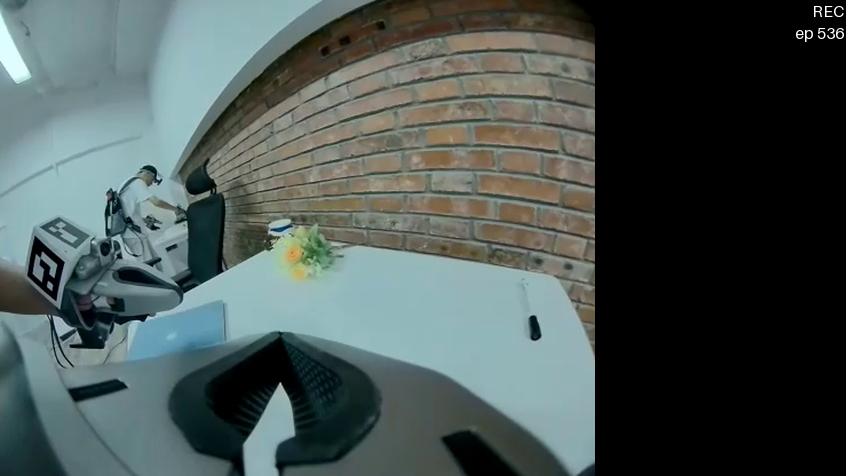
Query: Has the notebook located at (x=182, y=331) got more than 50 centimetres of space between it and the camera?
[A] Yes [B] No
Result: [B] No
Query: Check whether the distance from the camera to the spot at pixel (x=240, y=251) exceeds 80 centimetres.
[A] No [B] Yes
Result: [B] Yes
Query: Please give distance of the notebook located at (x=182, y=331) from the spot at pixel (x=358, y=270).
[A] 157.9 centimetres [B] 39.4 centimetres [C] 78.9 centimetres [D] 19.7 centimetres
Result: [B] 39.4 centimetres
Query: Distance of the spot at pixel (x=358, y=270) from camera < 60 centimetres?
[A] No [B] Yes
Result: [B] Yes
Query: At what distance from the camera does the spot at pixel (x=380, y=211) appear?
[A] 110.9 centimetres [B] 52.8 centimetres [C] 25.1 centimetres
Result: [B] 52.8 centimetres
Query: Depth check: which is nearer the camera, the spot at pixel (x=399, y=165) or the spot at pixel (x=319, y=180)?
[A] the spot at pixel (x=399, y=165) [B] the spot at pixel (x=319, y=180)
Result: [A] the spot at pixel (x=399, y=165)
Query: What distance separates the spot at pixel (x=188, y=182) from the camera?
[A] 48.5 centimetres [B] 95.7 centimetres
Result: [B] 95.7 centimetres
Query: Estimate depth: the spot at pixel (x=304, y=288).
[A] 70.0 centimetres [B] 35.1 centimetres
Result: [B] 35.1 centimetres
